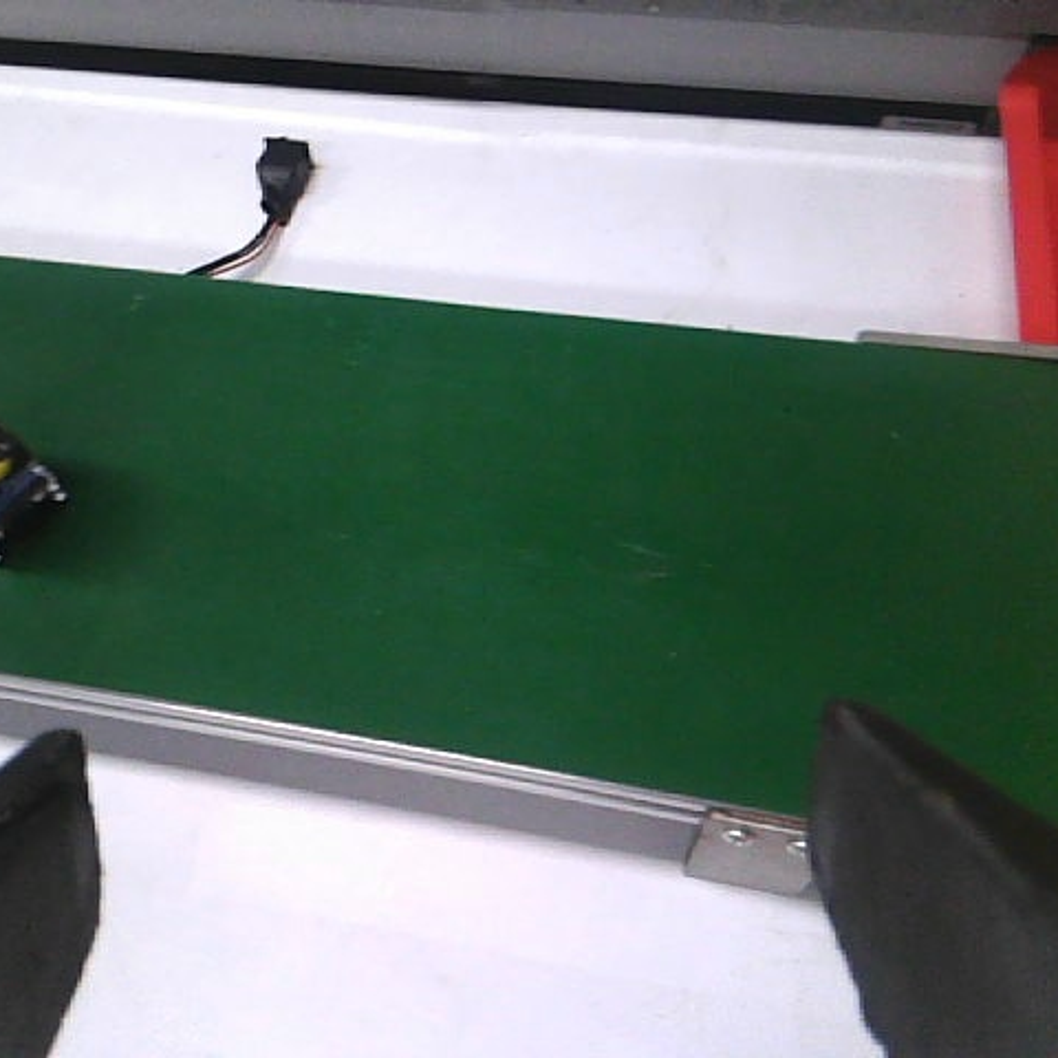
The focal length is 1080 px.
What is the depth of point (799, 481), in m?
0.31
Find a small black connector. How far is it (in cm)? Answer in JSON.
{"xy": [283, 166], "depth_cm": 47.2}
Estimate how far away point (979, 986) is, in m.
0.08
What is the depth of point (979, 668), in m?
0.28
